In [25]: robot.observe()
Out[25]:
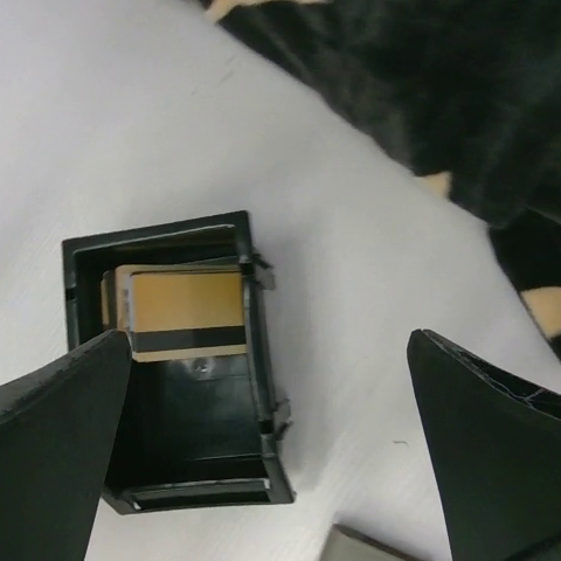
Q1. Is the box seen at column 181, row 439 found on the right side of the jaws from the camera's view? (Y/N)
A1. N.

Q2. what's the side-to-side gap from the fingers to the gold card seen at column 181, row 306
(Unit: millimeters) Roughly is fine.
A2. Left 56 millimetres.

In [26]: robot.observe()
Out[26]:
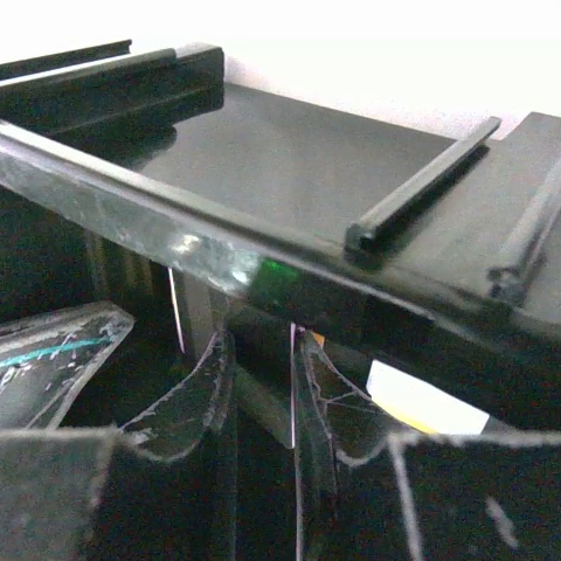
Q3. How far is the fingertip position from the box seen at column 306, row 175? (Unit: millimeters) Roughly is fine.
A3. 65 millimetres.

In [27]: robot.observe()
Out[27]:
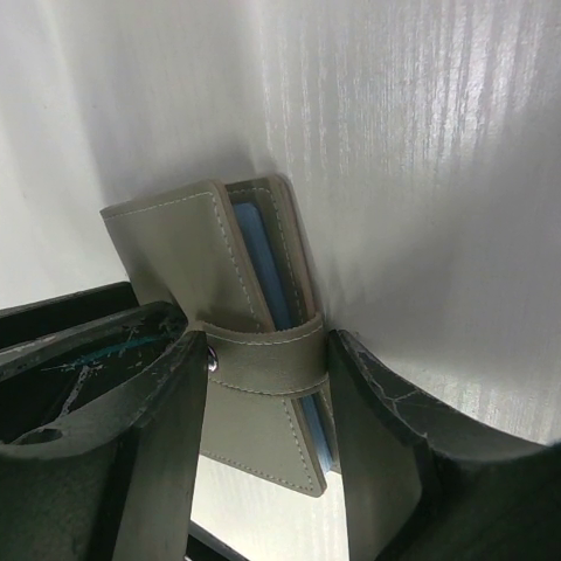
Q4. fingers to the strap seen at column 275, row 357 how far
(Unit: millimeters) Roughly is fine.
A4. 11 millimetres.

